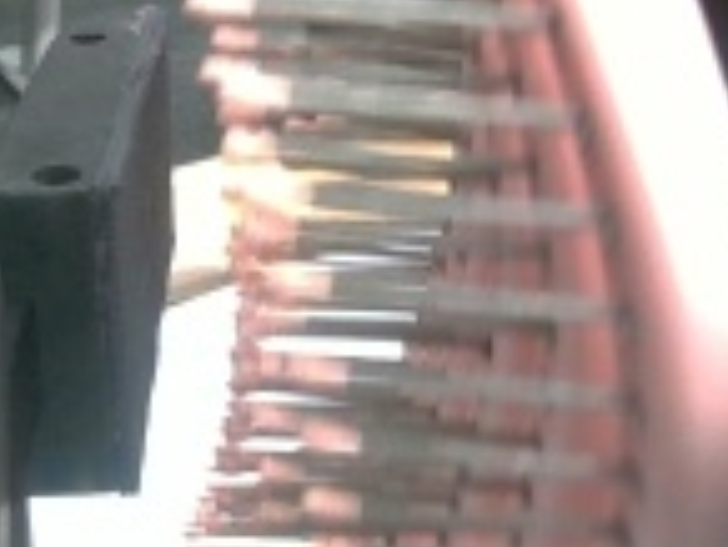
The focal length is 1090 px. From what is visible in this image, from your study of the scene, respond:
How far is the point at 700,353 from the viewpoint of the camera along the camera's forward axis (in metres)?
0.076

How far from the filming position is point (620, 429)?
8.3 cm

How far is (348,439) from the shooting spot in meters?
0.092

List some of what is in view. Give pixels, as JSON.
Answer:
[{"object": "bristles", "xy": [364, 323]}]

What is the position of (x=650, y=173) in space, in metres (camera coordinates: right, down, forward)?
(0.020, -0.007, 0.076)

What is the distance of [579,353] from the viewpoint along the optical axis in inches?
3.26

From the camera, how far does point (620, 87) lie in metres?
0.077

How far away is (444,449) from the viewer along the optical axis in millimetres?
90

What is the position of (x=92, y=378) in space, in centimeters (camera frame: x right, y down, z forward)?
(-2.1, 0.8, 8.3)

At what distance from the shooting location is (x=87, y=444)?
0.085 m

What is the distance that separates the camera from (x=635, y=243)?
76 millimetres
